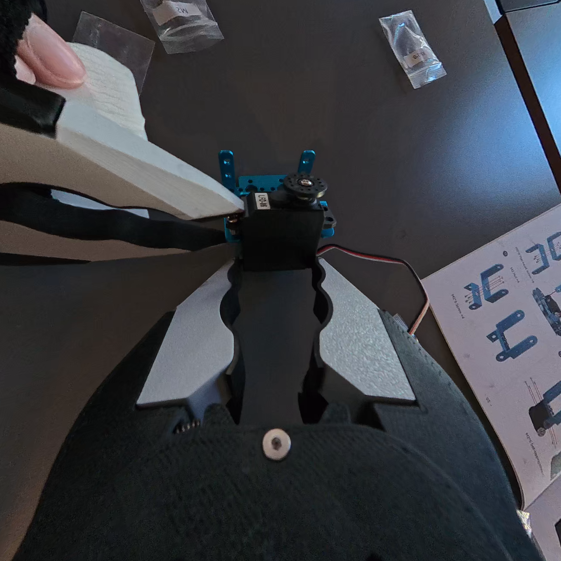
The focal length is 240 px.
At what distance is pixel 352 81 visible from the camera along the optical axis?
0.608 ft

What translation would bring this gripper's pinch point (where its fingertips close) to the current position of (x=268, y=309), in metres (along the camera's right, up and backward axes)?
(-0.006, -0.033, -0.005)

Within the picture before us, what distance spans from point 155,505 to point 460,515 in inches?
2.11

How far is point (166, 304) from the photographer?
0.144m

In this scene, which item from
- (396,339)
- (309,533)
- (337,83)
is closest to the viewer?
(309,533)

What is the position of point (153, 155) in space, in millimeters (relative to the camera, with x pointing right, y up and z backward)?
(-43, 43, -80)

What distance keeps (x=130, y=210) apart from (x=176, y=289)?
0.050 metres

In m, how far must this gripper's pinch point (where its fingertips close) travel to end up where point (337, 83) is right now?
0.150

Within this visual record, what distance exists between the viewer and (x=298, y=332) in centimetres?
16.2

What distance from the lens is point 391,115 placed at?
0.192 metres

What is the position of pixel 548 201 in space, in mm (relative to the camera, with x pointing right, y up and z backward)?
(258, 76, -227)

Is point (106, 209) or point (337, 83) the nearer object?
point (106, 209)

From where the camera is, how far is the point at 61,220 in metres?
0.095

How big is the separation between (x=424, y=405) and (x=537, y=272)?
0.251 metres

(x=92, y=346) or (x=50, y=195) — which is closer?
(x=50, y=195)

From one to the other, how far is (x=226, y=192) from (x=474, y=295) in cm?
21.5

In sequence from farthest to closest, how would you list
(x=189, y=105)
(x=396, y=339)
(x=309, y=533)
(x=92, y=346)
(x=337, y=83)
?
(x=337, y=83)
(x=189, y=105)
(x=92, y=346)
(x=396, y=339)
(x=309, y=533)

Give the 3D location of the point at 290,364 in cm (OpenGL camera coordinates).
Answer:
(0.7, -5.7, -15.9)

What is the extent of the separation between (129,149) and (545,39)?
41.6cm

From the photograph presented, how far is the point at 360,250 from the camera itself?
0.177 meters

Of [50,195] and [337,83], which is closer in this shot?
[50,195]

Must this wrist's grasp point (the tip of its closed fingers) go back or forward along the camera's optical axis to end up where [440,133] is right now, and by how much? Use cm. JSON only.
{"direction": "forward", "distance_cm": 4.9}

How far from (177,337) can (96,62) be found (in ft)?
0.366

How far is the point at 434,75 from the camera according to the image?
0.665 ft

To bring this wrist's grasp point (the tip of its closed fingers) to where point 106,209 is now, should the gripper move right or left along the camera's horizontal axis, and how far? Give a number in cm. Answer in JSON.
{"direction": "left", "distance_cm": 7.4}

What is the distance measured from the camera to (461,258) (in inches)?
7.79

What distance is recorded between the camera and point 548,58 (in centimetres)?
24.1
